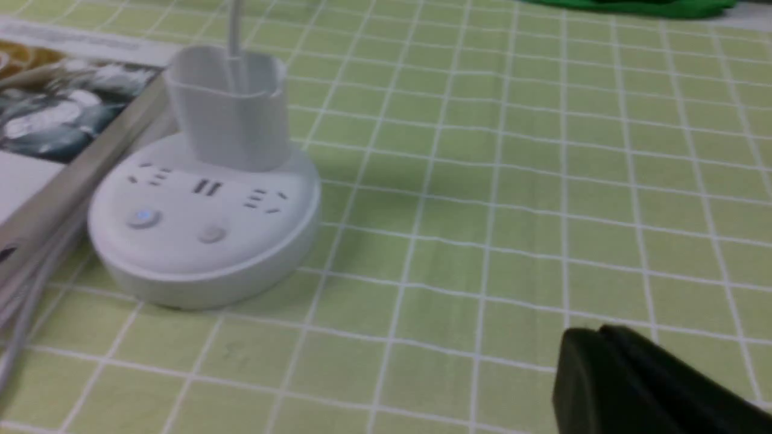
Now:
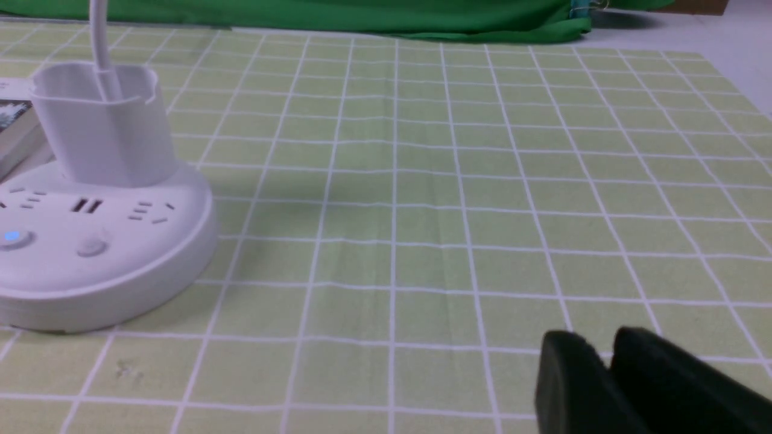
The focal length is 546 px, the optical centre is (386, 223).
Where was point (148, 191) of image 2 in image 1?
[263, 178]
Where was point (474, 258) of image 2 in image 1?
[568, 272]
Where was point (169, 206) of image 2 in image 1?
[281, 195]
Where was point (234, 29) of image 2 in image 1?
out of view
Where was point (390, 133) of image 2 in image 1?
[496, 119]
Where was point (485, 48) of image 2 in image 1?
[612, 20]
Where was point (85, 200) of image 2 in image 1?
[206, 181]
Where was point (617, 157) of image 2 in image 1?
[741, 169]
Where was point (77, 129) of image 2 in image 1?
[203, 117]
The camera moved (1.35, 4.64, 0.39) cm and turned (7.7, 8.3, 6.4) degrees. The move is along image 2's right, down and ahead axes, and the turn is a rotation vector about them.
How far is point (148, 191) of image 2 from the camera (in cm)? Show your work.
In image 1: (263, 178)
Lens distortion: small
With the camera's turn undone = (263, 178) rotated by (-7.7, -8.3, -6.4) degrees = (176, 270)
Parallax in y = 270 − 191 = 79 px
Pixels from centre = 270 − 223 = 47 px
Depth = (focal length × move down − pixels from centre × move ahead) / parallax = (546 × 4.64 − 47 × 0.39) / 79 = (2533.44 − 18.33) / 79 = 2515.11 / 79 = 31.8 cm
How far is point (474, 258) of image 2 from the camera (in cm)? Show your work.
In image 1: (568, 272)
Lens distortion: small
With the camera's turn undone = (568, 272) rotated by (-7.7, -8.3, -6.4) degrees = (494, 328)
Parallax in y = 328 − 258 = 70 px
Pixels from centre = 328 − 223 = 105 px
Depth = (focal length × move down − pixels from centre × move ahead) / parallax = (546 × 4.64 − 105 × 0.39) / 70 = (2533.44 − 40.95) / 70 = 2492.49 / 70 = 35.6 cm
